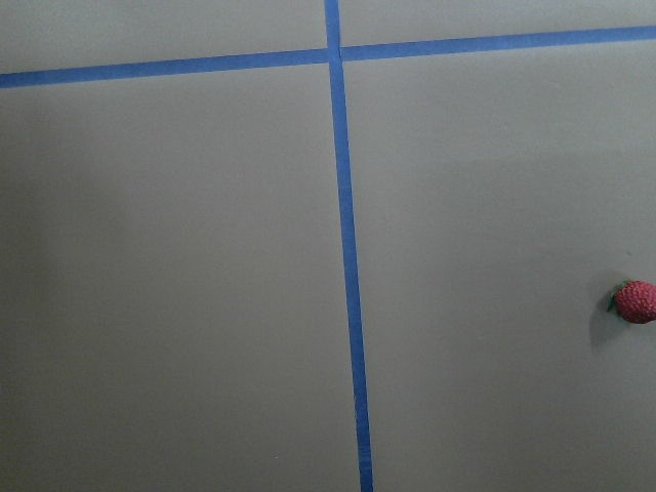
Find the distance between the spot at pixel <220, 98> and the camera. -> It's about 33.5 centimetres away.
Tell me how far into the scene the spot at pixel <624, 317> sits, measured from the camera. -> It's 33.9 centimetres away.
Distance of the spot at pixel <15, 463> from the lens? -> Close to 35.7 centimetres.
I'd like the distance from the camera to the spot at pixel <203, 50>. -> Maybe 33.2 centimetres.
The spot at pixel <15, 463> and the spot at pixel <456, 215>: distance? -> Roughly 37.8 centimetres in a straight line.
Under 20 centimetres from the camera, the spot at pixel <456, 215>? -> no
